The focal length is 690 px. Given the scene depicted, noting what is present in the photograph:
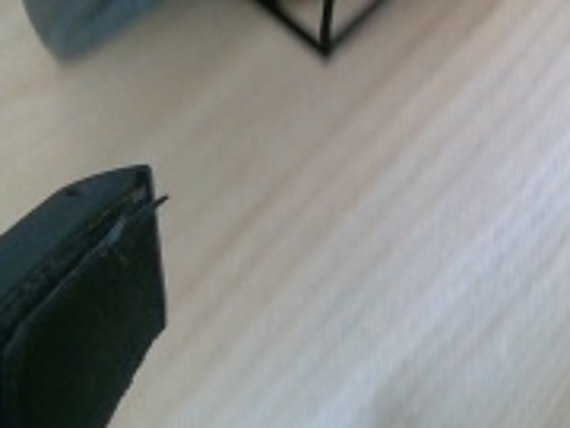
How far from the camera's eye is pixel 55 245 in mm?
78

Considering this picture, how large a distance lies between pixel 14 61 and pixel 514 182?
18.5cm

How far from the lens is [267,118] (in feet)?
0.740

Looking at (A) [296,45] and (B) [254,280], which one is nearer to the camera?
(B) [254,280]

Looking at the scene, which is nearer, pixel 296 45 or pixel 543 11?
pixel 543 11

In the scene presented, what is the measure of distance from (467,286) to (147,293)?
11.5 centimetres

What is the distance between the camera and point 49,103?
0.827 ft

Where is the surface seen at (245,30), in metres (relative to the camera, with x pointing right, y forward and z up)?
(-0.013, 0.240, 0.064)

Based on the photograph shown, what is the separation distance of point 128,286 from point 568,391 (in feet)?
0.421

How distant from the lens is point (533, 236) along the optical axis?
0.617 feet

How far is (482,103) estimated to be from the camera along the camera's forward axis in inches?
8.10

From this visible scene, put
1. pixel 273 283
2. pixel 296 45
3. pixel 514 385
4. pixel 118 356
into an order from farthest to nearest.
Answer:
pixel 296 45 > pixel 273 283 > pixel 514 385 > pixel 118 356

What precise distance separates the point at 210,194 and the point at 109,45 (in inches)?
2.94

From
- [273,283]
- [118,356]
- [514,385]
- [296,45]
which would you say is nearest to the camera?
[118,356]

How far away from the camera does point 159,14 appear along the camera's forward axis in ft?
0.830

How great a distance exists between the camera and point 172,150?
0.760ft

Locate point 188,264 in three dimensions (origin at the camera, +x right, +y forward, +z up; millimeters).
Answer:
(-28, 216, -15)

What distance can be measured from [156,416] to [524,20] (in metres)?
0.163

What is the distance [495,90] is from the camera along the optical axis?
0.206 meters

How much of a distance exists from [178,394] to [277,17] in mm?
126

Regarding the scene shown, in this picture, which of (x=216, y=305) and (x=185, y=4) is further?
(x=185, y=4)

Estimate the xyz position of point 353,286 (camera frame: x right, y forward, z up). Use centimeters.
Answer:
(2.0, 19.9, -2.1)

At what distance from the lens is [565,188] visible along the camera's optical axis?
19.0 cm
